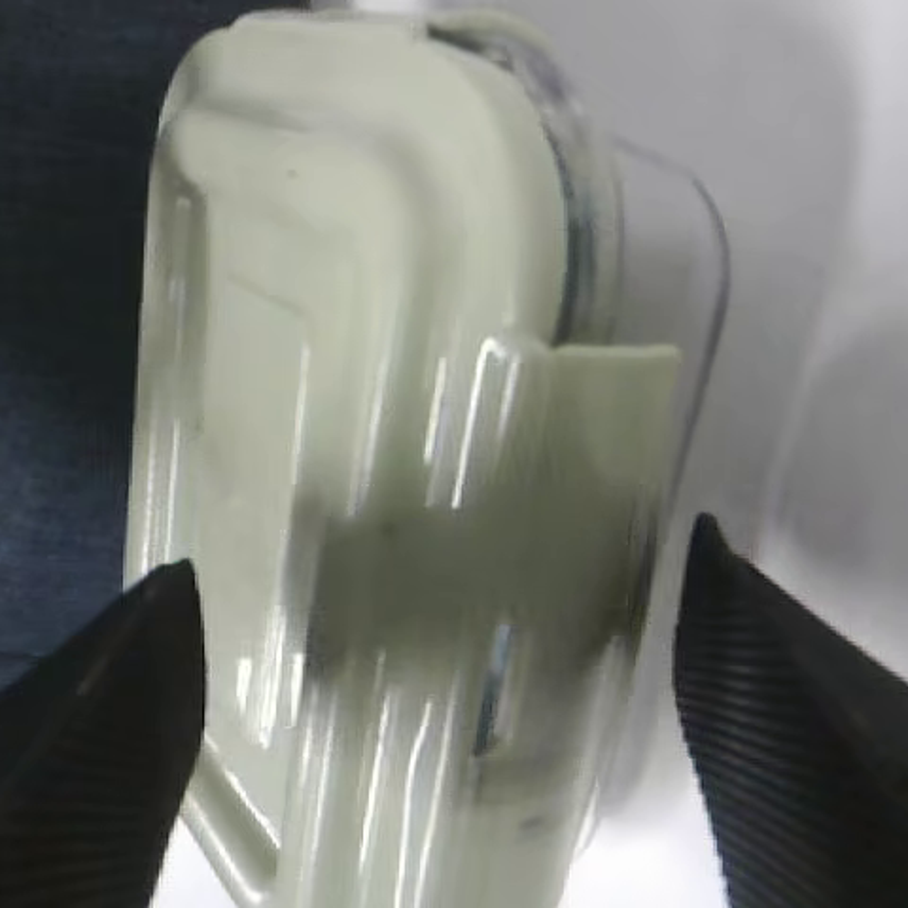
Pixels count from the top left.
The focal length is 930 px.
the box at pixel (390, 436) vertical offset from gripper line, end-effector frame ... 2.6 centimetres up
